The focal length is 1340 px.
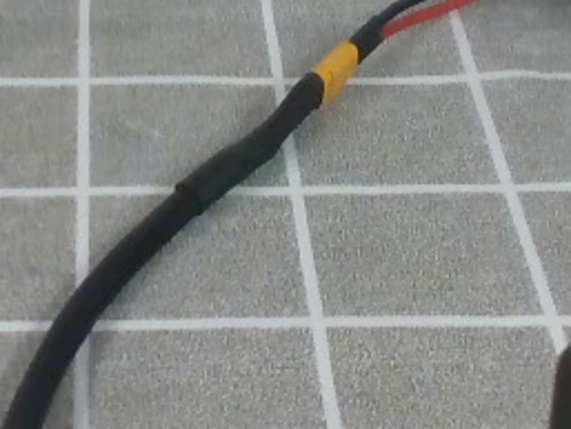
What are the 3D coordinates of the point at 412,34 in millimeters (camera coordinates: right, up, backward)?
(33, 47, -354)

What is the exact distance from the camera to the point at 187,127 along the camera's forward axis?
0.321m

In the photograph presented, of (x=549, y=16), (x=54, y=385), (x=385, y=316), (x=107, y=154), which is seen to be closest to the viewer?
(x=54, y=385)

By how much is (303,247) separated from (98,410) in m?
0.062

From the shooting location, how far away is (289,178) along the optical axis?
1.021 ft

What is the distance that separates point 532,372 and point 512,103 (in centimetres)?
8.4

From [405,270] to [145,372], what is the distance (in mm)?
62

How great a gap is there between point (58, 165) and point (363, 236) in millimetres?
72

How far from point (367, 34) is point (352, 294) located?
0.085m

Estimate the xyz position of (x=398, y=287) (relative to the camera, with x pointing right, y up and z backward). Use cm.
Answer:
(2.4, -1.5, -29.0)

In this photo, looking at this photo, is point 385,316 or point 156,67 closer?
point 385,316

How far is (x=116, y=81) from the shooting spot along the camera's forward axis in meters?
0.332

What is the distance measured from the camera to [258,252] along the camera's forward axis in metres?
0.294

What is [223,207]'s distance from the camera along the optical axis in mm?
303

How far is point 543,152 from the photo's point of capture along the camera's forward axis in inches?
12.78

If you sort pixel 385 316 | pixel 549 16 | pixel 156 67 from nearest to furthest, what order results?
pixel 385 316
pixel 156 67
pixel 549 16

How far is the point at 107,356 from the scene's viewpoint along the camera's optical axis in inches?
10.64

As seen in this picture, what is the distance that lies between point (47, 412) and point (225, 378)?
3.6 cm

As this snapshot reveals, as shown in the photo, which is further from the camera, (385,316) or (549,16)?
(549,16)

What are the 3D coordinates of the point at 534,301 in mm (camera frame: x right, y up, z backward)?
(52, -18, -291)

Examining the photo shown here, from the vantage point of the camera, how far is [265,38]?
348 millimetres

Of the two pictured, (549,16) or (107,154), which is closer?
(107,154)

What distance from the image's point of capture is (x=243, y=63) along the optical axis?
0.340 m
